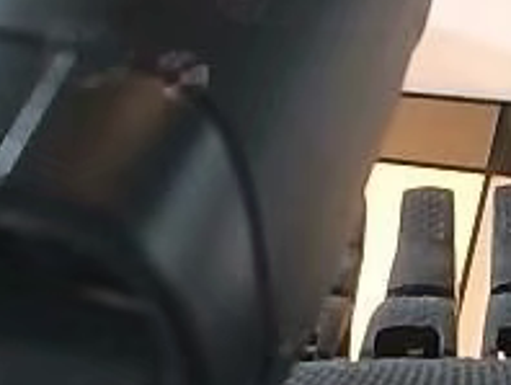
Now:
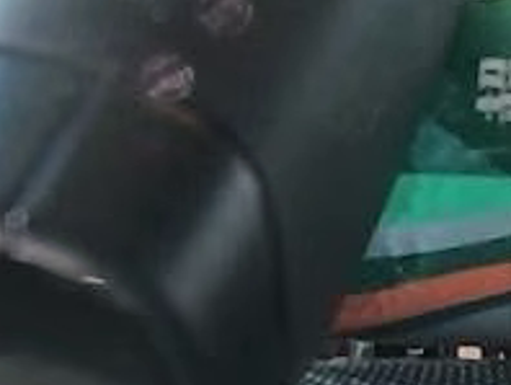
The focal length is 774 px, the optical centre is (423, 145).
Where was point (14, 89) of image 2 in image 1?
moved
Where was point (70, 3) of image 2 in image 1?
moved
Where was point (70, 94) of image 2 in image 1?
moved
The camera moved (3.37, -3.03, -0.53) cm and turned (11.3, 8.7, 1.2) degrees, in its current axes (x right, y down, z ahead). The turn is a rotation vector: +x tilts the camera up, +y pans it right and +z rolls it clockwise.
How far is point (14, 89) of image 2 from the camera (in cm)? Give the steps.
In image 1: it moved, so can't triangulate
Depth ≈ 5.2 cm
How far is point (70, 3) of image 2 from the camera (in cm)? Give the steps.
In image 1: it moved, so can't triangulate
Depth ≈ 5.4 cm
